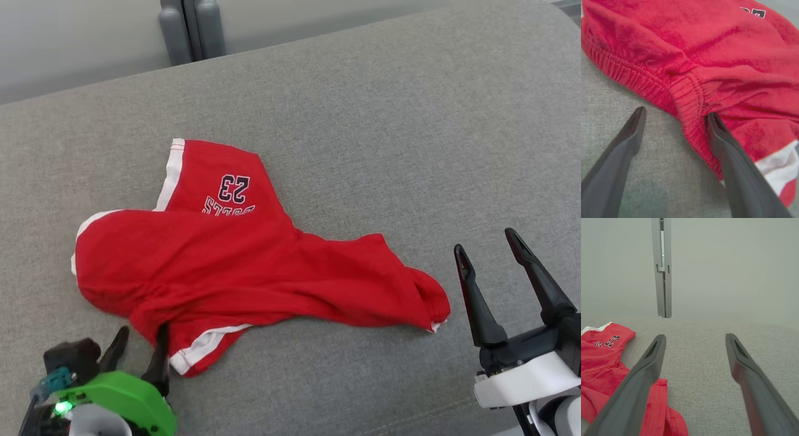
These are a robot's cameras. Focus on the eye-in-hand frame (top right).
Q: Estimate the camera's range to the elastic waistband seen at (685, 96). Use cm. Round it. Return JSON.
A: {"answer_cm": 10}
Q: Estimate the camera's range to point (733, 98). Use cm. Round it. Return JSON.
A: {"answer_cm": 12}
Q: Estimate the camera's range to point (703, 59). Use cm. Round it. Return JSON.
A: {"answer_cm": 12}
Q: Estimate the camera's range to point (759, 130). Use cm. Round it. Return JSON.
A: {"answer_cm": 11}
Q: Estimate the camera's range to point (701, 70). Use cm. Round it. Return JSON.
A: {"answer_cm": 11}
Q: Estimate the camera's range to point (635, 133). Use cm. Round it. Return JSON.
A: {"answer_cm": 8}
